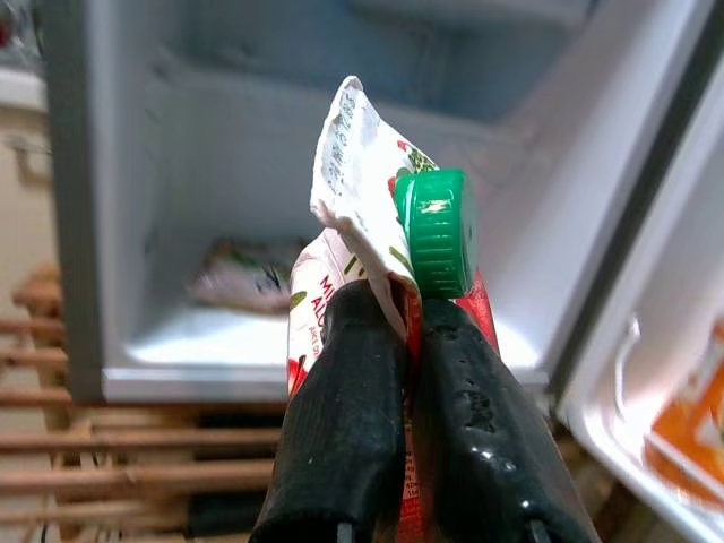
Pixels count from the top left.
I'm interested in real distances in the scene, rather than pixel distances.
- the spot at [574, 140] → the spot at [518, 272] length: 137 mm
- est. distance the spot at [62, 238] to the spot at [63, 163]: 45 mm
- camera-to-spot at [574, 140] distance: 418 mm
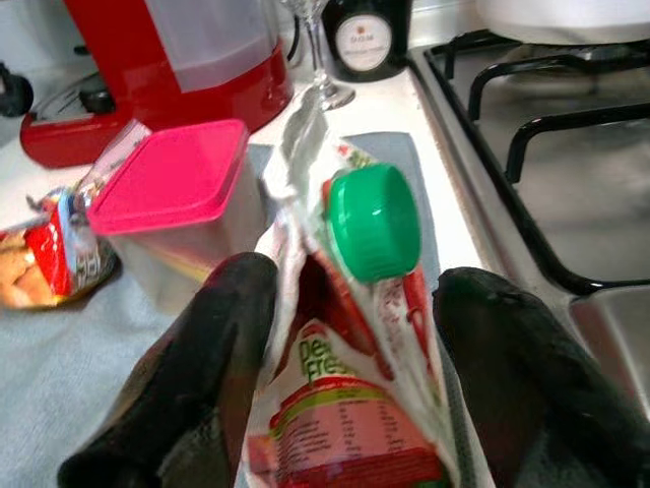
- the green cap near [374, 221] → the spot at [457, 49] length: 365 mm
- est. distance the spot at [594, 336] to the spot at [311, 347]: 119 mm
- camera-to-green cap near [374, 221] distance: 100 mm
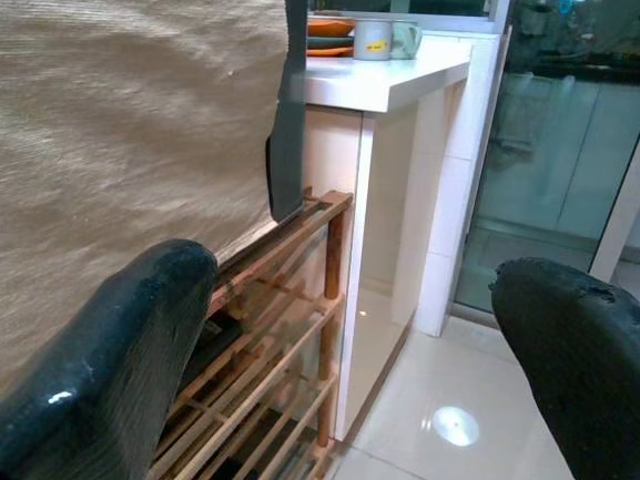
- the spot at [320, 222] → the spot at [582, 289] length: 554 mm
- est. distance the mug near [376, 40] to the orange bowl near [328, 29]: 101 mm
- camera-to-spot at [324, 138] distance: 662 mm
